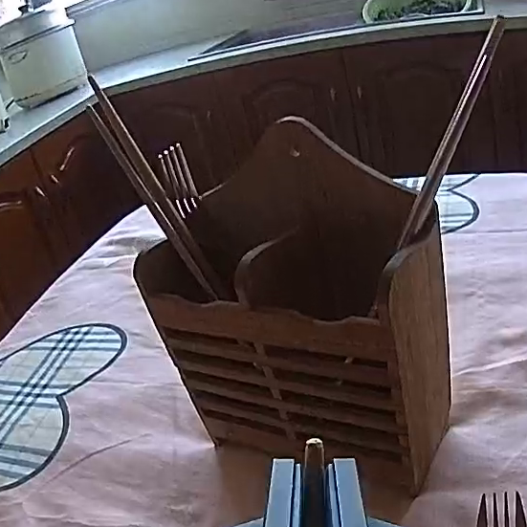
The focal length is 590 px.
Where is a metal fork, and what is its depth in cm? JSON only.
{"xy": [179, 183], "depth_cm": 33.1}
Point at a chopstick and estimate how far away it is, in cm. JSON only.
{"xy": [418, 208], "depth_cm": 25.9}
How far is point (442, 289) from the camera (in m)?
0.299
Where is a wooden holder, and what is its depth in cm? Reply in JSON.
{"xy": [285, 363], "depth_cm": 29.4}
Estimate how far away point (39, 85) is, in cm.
162.3
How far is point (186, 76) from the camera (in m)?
1.488
